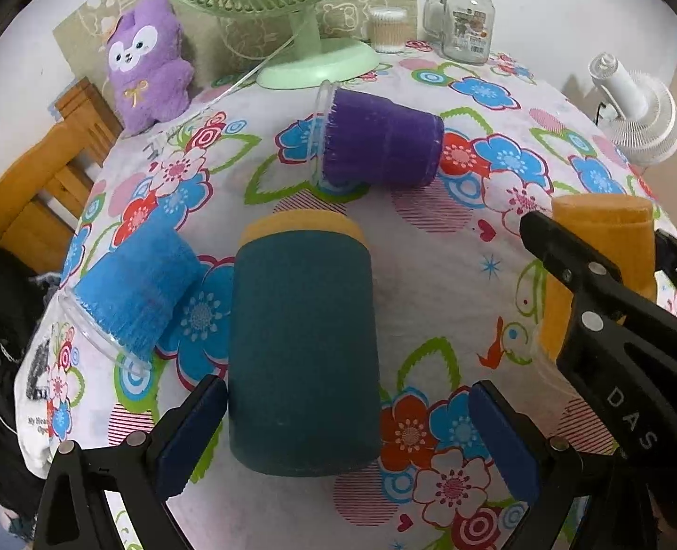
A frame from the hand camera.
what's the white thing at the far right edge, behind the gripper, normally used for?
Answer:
Blowing air to cool people
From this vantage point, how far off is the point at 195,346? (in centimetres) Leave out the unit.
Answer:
16.3
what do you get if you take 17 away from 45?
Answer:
45 minus 17 is 28.
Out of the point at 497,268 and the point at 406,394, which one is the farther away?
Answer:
point at 497,268
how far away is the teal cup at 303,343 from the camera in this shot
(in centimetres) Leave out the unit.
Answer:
10.2
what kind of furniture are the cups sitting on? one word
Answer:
Table
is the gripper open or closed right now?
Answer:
It's open
